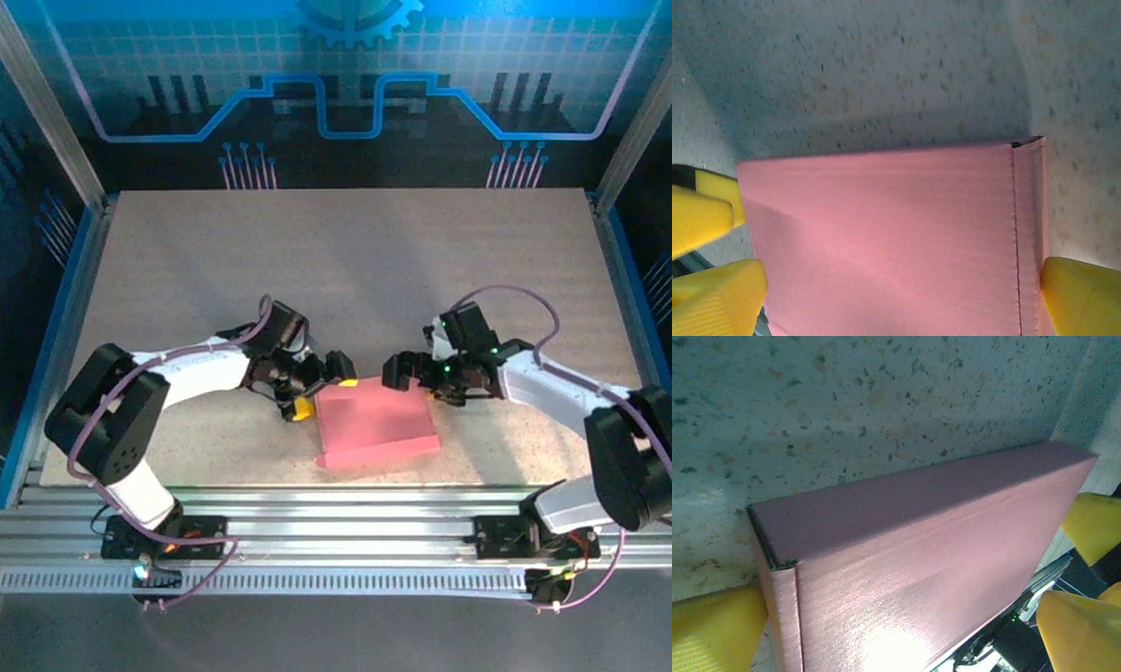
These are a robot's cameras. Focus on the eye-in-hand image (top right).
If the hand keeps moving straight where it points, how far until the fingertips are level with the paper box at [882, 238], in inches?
1.0 in
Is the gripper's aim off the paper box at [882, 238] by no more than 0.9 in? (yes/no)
yes
